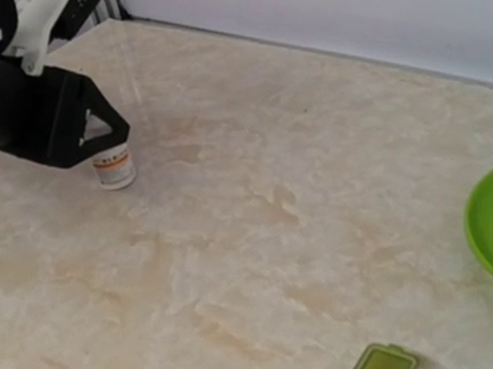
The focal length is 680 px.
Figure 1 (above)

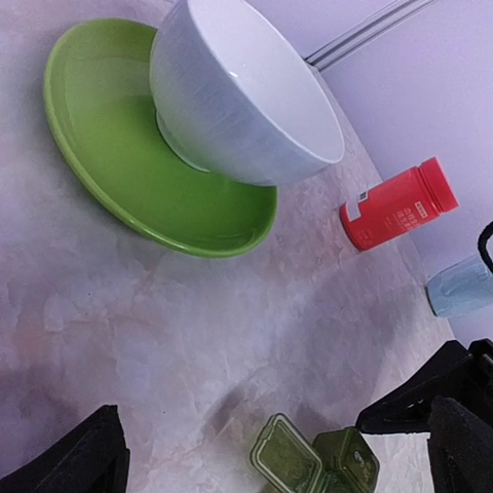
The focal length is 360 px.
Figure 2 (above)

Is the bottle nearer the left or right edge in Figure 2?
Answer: right
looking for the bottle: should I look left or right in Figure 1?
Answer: left
